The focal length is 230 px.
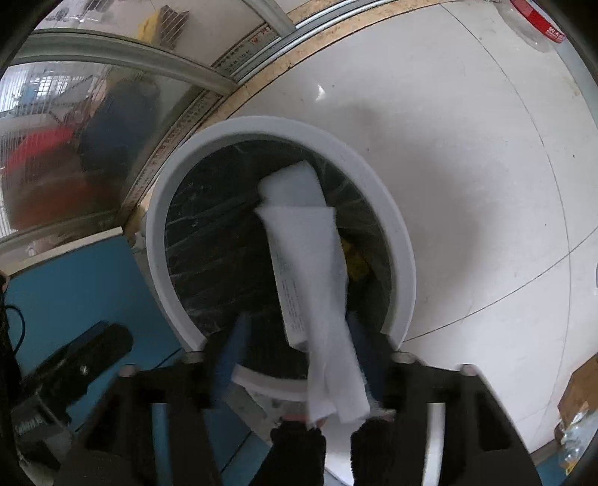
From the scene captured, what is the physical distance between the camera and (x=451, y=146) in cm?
26.8

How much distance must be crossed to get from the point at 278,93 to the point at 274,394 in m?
0.446

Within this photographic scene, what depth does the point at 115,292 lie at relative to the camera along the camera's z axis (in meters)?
0.424

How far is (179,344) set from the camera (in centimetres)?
52.2

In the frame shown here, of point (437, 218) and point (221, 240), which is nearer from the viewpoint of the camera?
point (221, 240)

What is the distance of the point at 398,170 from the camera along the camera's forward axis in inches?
12.31

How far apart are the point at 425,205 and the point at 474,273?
0.496 ft

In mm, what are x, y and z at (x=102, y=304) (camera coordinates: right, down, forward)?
(-450, 118, 379)

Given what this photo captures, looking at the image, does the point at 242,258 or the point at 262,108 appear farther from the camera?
the point at 262,108

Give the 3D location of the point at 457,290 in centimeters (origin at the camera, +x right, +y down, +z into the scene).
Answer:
(27.8, 6.5, 32.5)

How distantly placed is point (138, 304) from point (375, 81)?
69.0 centimetres

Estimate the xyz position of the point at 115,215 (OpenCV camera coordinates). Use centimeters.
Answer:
(-58.3, -12.2, 56.1)

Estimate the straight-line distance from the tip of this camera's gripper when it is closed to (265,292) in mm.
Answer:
177

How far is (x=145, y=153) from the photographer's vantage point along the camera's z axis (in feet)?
1.430

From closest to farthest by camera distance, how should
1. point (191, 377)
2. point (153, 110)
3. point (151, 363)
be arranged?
point (191, 377)
point (153, 110)
point (151, 363)

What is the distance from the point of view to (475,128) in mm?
240

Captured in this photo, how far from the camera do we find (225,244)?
10.50 inches

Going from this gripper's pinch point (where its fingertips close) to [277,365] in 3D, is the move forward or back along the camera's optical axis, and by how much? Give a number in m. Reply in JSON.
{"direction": "forward", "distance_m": 0.100}

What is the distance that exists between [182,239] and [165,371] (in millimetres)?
185

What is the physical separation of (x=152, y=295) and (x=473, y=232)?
723mm

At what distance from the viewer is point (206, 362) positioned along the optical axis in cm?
6.9

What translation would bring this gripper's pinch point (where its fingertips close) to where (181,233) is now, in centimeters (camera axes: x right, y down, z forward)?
(-12.1, -5.7, 8.9)

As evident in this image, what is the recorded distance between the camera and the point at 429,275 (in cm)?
33.8

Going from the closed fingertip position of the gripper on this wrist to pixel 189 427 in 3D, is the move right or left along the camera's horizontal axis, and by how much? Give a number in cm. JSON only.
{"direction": "left", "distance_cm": 2.8}

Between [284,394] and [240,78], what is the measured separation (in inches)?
20.22

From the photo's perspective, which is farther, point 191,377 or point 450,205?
point 450,205

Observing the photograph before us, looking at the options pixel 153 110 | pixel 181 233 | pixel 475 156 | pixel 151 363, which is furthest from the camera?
pixel 151 363
